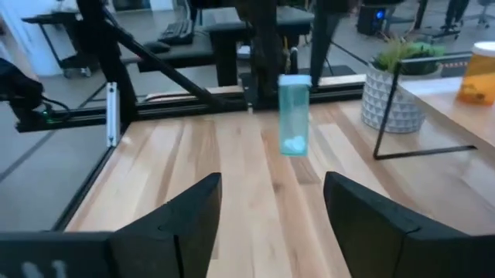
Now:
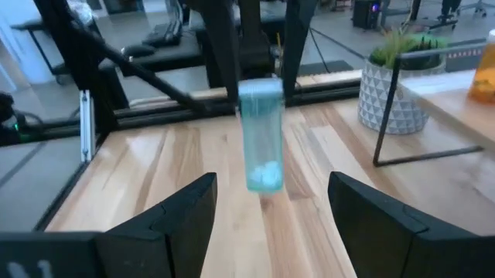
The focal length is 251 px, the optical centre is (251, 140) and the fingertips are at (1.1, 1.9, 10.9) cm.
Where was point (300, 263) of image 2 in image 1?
[308, 236]
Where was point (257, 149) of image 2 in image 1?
[288, 124]
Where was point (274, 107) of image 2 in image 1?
[304, 97]
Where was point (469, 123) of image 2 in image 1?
[455, 119]
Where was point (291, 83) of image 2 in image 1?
[315, 79]
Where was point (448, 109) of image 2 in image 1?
[440, 108]
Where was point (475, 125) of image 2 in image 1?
[460, 120]
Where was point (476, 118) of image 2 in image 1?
[463, 116]
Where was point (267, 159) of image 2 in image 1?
[295, 134]
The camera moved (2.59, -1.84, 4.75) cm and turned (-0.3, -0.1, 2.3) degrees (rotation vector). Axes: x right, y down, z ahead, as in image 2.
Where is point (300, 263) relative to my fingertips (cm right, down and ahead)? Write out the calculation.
In image 1: (308, 236)
Lens distortion: small
Without the rotation = (308, 236) rotated by (0.3, 0.1, -2.3) degrees = (312, 232)
Shift in y = 232 - 263 = -31 px
Pixels from centre = 232 - 140 = 92 px
Depth = (focal length * move down - pixels from centre * move ahead) / shift = (251 * (-1.84) - 92 * 4.75) / (-31) = (-461.84 - 437) / (-31) = -898.84 / (-31) = 29.0 cm
Right of the camera ≈ 5.8 cm
Down from the camera ≈ 14.4 cm
From the fingertips = (right, down, depth) - fingertips = (5.8, 14.4, 29.0) - (1.1, 1.9, 10.9) = (4.7, 12.5, 18.1) cm
Would closing now pinch that exact spot? no
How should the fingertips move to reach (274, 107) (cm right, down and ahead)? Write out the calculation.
In image 1: (304, 97)
Lens distortion: small
Without the rotation = (304, 97) rotated by (0.3, 0.1, -2.3) degrees = (303, 94)
Shift in x = 303 - 274 = 29 px
Pixels from centre = 303 - 251 = 52 px
Depth = (focal length * move right - pixels from centre * move ahead) / shift = (251 * 2.59 - 52 * 4.75) / 29 = (650.09 - 247) / 29 = 403.09 / 29 = 13.9 cm
Right of the camera = (x - centre x) * depth / focal length = (274 - 251) * 13.9 / 251 = 1.3 cm
Down from the camera = (y - centre y) * depth / focal length = (107 - 140) * 13.9 / 251 = -1.8 cm
From the fingertips = (right, down, depth) - fingertips = (1.3, -1.8, 13.9) - (1.1, 1.9, 10.9) = (0.2, -3.7, 3.0) cm
Would closing now pinch that exact spot? no
